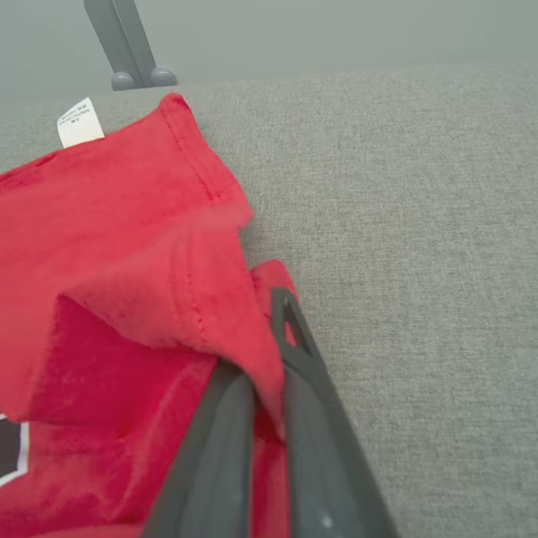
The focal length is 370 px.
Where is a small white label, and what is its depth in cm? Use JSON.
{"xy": [79, 127], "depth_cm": 23.5}
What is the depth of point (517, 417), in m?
0.129
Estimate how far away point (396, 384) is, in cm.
14.0
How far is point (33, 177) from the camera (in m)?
0.226
